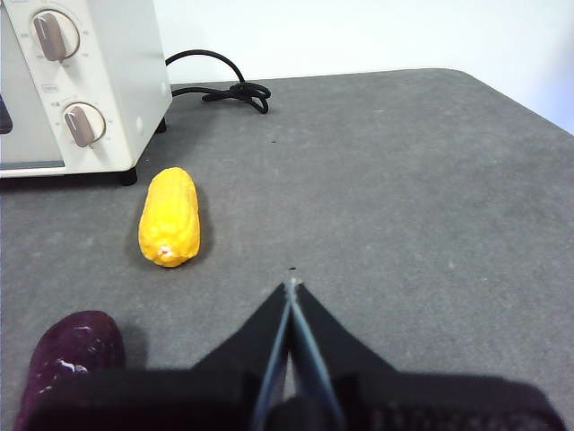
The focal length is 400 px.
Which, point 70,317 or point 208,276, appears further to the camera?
point 208,276

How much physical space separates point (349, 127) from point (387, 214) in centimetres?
21.6

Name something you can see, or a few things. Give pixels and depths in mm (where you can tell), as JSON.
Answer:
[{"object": "grey desk", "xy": [404, 179], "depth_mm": 429}, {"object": "black cord", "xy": [239, 91]}, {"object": "yellow corn", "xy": [169, 219], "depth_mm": 305}, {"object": "oven", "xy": [80, 86], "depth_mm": 348}, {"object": "purple vegetable", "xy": [71, 349], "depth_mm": 204}]

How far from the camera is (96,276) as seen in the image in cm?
31.2

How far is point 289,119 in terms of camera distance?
1.910 feet

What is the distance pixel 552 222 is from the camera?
35.9cm

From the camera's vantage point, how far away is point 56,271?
1.043 ft

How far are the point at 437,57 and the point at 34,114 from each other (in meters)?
0.681

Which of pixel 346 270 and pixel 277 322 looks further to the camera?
pixel 346 270

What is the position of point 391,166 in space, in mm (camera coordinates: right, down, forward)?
(109, -53, 453)

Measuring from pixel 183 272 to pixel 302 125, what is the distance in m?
0.318

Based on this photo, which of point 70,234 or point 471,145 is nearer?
point 70,234

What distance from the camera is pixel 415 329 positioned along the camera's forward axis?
264 mm

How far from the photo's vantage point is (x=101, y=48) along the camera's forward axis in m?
0.341

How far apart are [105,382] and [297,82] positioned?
727 millimetres

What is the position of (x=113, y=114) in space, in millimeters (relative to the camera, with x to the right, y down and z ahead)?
(-164, -90, 368)

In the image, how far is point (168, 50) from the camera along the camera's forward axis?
2.327 ft

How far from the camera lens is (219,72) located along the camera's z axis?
74.3cm
